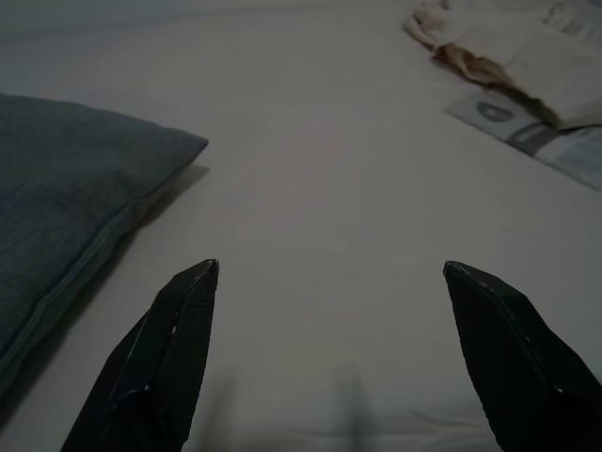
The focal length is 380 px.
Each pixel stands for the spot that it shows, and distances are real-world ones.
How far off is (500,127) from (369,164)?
0.189m

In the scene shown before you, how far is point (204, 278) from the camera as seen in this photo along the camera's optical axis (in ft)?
0.327

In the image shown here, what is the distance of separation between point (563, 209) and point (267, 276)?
29.7 cm

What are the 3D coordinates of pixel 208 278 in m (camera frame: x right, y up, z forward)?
(-0.025, -0.016, 0.103)

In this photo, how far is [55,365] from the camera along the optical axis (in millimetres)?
246

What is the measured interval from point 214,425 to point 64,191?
0.182 meters

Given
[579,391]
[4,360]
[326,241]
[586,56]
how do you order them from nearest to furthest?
[579,391] < [4,360] < [326,241] < [586,56]

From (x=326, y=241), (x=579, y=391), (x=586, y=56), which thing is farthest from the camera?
(x=586, y=56)

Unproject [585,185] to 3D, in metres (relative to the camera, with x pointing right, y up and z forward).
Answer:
(0.299, 0.036, 0.398)

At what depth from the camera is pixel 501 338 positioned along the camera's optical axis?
8.0 centimetres

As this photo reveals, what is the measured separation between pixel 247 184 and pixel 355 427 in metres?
0.239

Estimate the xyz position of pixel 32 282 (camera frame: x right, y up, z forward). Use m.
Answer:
(-0.159, -0.038, 0.225)

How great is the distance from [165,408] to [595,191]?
46.4cm

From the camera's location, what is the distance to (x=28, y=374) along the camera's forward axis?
9.47 inches

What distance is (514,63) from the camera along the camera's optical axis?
51.1 centimetres

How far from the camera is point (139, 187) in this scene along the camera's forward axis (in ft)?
0.978

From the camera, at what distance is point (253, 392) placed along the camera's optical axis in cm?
24.2

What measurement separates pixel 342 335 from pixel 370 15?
28.94 inches

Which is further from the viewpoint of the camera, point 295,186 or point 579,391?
point 295,186

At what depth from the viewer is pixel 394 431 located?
240mm

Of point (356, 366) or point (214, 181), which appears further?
point (214, 181)

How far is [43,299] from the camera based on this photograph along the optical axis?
228 millimetres

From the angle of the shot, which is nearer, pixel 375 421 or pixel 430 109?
pixel 375 421
